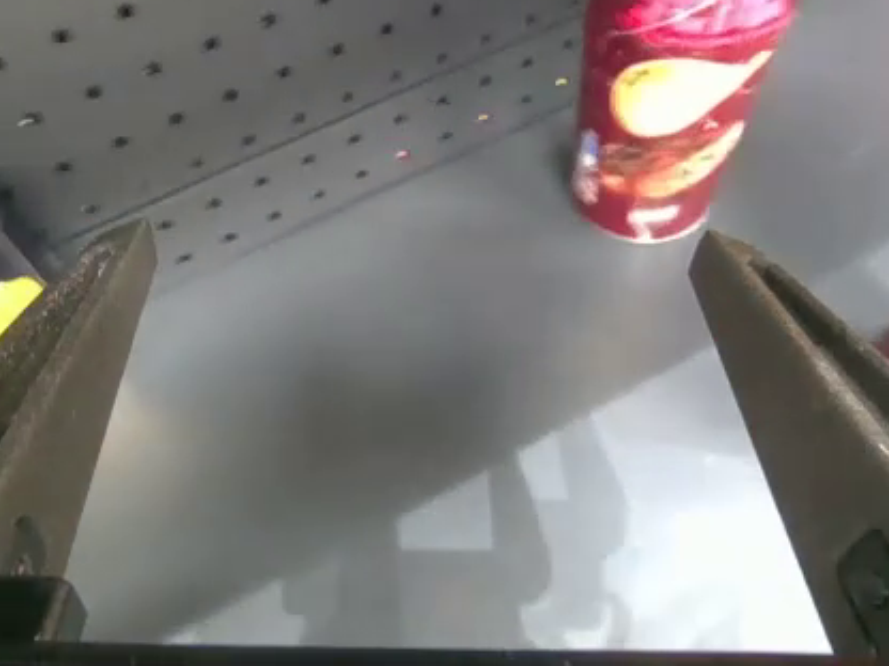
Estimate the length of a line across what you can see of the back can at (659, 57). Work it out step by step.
Actual size ≈ 6.5 cm
Edges: (584, 44), (763, 75)
Size in pixels = sqrt((763 - 584)^2 + (75 - 44)^2) = 182 px
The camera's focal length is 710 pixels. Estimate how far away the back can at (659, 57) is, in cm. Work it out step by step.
Distance = focal length * actual size / size in pixels = 710 * 6.5 / 182 = 25.4 cm
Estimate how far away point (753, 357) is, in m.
0.11
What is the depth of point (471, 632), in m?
0.24
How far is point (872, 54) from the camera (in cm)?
38.4
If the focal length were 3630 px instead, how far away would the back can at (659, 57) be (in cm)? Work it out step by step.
Distance = focal length * actual size / size in pixels = 3630 * 6.5 / 182 = 129.6 cm
